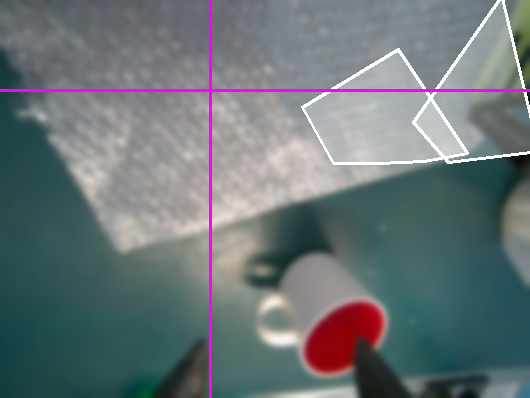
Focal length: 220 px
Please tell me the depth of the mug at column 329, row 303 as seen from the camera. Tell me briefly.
Roughly 18.0 centimeters from the viewpoint.
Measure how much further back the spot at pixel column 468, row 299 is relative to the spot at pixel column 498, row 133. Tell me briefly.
17.3 centimeters more distance.
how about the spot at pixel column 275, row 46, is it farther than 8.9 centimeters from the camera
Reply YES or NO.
YES
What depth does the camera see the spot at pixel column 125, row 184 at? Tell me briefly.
Depth: 18.1 centimeters.
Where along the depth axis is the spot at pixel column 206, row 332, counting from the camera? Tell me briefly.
Somewhere near 26.1 centimeters.
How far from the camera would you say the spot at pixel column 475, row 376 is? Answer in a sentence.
It's about 45.3 centimeters away.
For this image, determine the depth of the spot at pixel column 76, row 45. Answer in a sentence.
It's about 14.8 centimeters away.
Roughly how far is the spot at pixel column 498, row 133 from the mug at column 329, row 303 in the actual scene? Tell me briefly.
Straight line: 20.9 centimeters.
